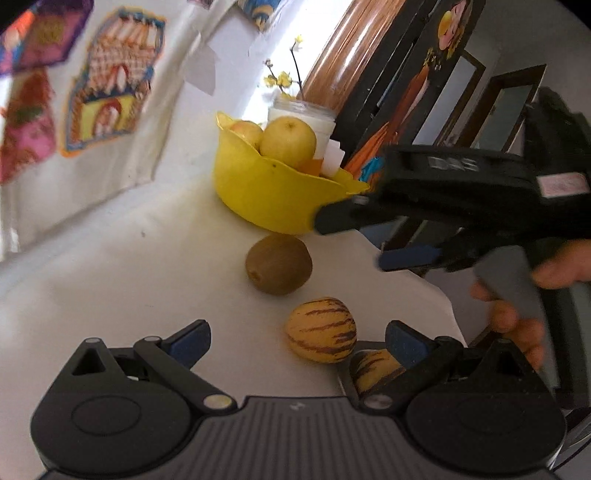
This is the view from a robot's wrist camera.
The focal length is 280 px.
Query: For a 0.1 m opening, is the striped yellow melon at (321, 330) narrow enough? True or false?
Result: true
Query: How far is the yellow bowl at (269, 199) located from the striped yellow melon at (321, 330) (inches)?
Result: approx. 6 in
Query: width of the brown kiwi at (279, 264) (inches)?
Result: approx. 2 in
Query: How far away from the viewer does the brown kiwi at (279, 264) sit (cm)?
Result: approx. 23 cm
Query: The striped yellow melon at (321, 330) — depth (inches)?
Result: approx. 7 in
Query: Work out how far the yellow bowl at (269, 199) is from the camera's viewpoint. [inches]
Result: approx. 11 in
